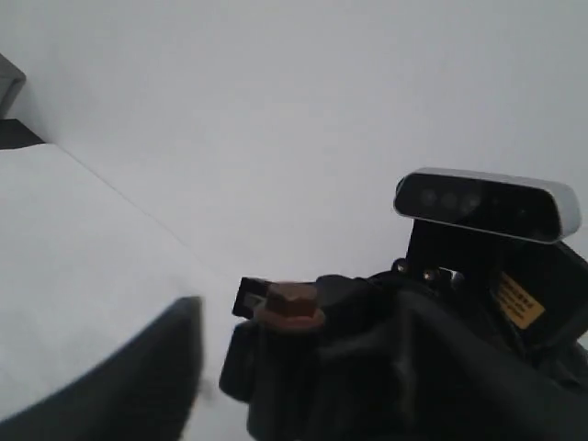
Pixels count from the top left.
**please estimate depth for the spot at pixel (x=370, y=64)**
Seen from the camera, the spot at pixel (x=370, y=64) lies at a depth of 57.0 cm.

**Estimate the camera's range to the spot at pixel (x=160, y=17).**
From where the picture was taken, the spot at pixel (x=160, y=17) is about 63.4 cm away.

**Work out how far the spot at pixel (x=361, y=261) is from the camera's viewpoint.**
The z-distance from the camera to the spot at pixel (x=361, y=261) is 63.2 cm.

